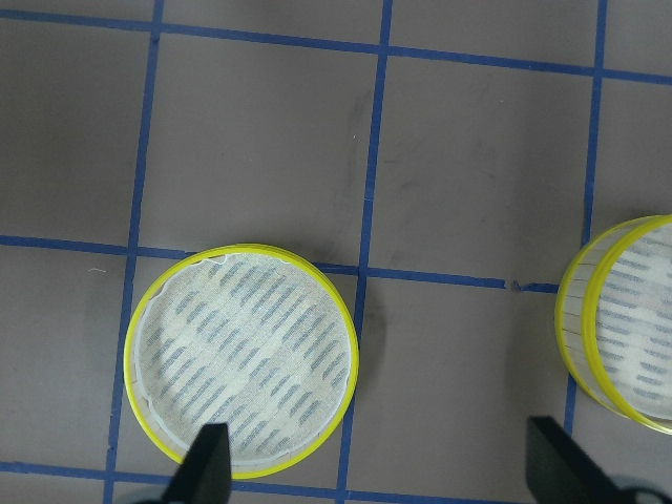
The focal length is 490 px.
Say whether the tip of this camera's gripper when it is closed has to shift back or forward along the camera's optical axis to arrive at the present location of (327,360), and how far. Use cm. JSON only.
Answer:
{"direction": "forward", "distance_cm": 33.0}

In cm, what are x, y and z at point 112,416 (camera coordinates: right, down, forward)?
(-24.1, 17.6, 50.9)

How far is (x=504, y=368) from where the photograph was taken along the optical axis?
1.716 feet

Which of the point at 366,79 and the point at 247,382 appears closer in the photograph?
the point at 247,382

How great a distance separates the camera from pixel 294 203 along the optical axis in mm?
516

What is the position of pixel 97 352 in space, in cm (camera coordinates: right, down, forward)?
(-25.8, 10.9, 50.9)

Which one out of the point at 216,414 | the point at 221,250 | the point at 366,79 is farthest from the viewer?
the point at 366,79

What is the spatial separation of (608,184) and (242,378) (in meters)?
0.44

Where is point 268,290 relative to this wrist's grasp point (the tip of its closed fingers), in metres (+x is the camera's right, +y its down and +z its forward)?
(-0.085, -0.018, 0.329)

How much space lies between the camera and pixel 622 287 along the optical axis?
0.50 meters

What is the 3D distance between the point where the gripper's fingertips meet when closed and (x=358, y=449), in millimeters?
389

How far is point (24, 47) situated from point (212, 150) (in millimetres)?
226

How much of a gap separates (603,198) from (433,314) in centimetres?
22.5

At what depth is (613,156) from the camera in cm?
52.8

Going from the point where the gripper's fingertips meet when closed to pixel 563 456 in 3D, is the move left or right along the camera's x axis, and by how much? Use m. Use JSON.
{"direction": "right", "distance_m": 0.045}

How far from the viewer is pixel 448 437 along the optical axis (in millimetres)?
520

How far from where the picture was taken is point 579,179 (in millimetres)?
527

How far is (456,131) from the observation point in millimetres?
522

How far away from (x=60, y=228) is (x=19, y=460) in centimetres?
24.8

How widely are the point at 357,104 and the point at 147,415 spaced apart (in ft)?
1.24

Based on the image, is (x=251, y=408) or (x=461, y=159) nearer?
(x=251, y=408)

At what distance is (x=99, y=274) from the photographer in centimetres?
51.0

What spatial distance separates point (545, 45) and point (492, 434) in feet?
1.39

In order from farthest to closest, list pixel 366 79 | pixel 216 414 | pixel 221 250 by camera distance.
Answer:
pixel 366 79 > pixel 216 414 > pixel 221 250

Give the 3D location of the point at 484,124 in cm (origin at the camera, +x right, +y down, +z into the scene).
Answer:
(15.3, -13.4, 52.3)

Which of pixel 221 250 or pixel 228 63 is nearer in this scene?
pixel 221 250

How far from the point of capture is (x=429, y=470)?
1.703 feet
